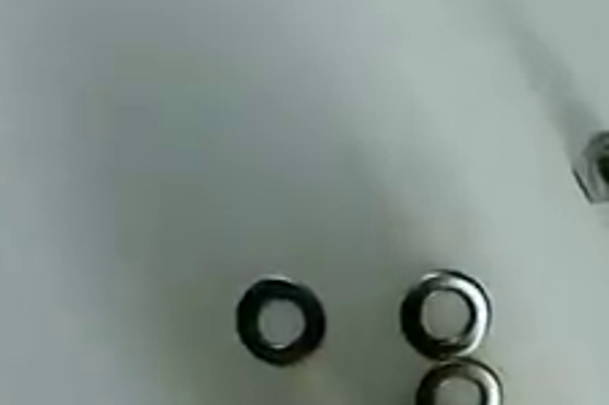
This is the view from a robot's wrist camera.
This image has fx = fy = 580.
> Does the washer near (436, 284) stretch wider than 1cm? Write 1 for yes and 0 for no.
1
